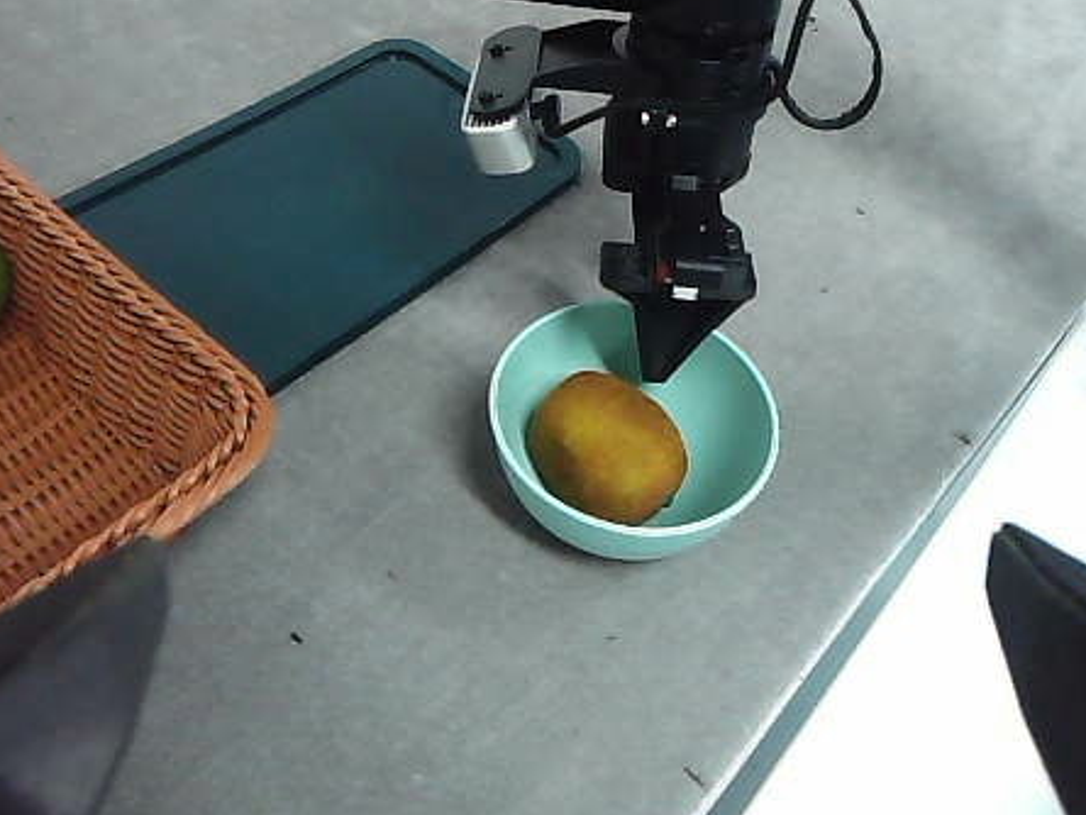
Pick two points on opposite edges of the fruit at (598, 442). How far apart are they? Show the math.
Real size ≈ 6.6 cm
Endpoints: (545, 403), (670, 496)
Size in the image = √((670 − 545)² + (496 − 403)²) = 156 px
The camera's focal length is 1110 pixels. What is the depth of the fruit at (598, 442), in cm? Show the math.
Depth = focal length × real size ÷ size in the image = 1110 × 6.6 ÷ 156 = 47.0 cm
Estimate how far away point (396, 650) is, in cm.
42.8
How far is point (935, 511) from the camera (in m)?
0.510
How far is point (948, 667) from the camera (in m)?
0.456
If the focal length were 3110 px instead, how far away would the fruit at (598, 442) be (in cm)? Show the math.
Depth = focal length × real size ÷ size in the image = 3110 × 6.6 ÷ 156 = 131.6 cm
